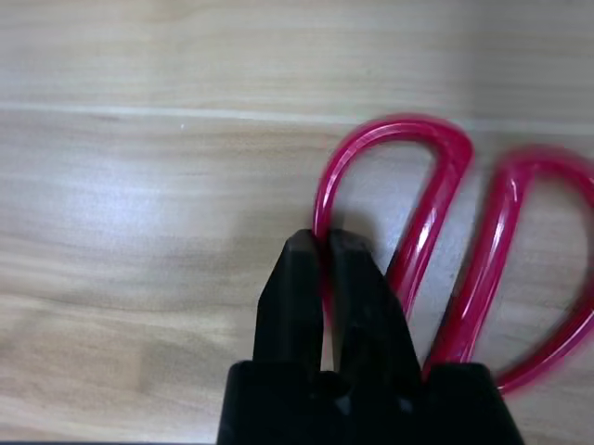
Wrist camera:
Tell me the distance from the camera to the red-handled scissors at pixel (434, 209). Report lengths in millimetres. 117 mm
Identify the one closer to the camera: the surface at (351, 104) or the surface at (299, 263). The surface at (299, 263)
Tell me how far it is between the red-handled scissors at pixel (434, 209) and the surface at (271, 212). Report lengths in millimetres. 55 mm
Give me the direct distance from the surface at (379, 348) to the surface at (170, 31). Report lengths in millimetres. 140 mm
